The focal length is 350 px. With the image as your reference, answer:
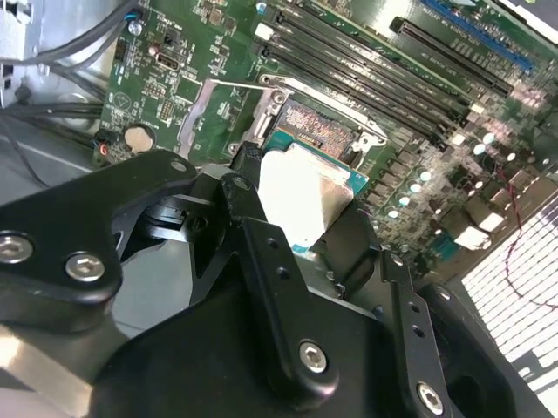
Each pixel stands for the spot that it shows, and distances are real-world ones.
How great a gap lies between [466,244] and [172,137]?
0.243 m

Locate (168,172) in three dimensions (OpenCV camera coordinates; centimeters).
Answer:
(-3.1, -1.0, 9.8)

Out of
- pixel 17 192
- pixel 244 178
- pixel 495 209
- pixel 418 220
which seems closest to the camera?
pixel 244 178

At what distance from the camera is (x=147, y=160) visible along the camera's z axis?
9.7 cm

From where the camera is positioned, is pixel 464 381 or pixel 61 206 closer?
pixel 61 206

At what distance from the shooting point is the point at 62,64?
242 mm

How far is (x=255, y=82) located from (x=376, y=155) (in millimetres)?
105

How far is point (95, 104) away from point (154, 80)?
0.193 feet

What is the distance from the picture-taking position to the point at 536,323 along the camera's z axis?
218 mm

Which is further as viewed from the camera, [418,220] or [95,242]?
[418,220]

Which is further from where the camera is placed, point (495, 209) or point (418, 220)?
point (418, 220)

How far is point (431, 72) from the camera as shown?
22.4 centimetres

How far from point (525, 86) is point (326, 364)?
258 mm

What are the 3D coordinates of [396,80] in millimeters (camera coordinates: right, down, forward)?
(79, -84, 228)

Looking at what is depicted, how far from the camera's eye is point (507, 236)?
26.0 centimetres

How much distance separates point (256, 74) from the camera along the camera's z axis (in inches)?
9.09

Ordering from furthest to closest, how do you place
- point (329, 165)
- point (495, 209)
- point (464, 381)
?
1. point (495, 209)
2. point (329, 165)
3. point (464, 381)

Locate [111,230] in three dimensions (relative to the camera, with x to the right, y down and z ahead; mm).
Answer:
(-34, 5, 71)

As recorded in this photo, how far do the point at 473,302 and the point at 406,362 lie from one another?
237mm

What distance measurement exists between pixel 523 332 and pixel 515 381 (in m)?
0.175

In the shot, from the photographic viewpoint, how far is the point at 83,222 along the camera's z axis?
6.8 centimetres

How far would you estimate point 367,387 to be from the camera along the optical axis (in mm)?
70

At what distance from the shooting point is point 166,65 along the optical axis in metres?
0.216
